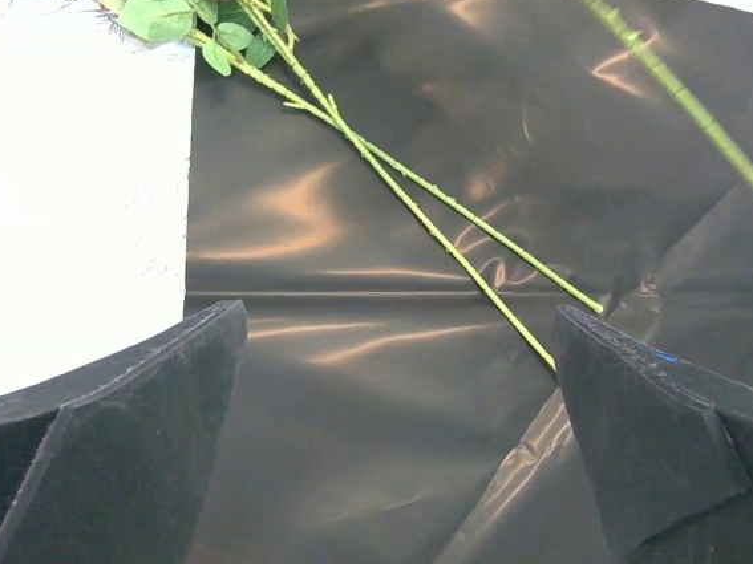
quick check: the paper at [385, 433] left or right of the tool tip left
how much further does the gripper need to advance to be level with the paper at [385, 433]
Answer in cm. Digits only. 6.2
